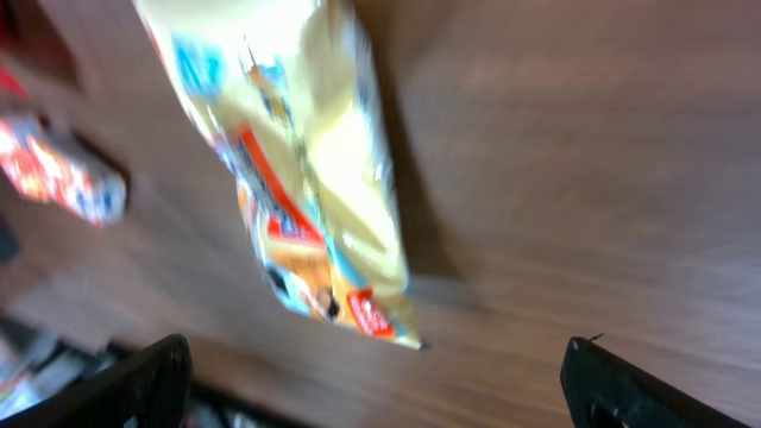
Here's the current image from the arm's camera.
alignment offset from the gripper's centerline to the snack bag at <289, 148> = 39 millimeters left; 27 millimeters up
the snack bag at <289, 148> forward distance from tips along the approach axis = 94 millimeters
